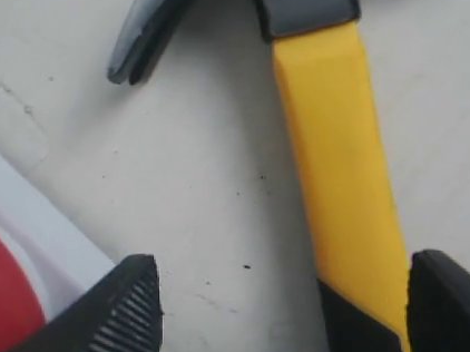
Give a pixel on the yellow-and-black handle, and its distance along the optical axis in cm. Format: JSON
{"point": [326, 152], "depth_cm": 14.3}
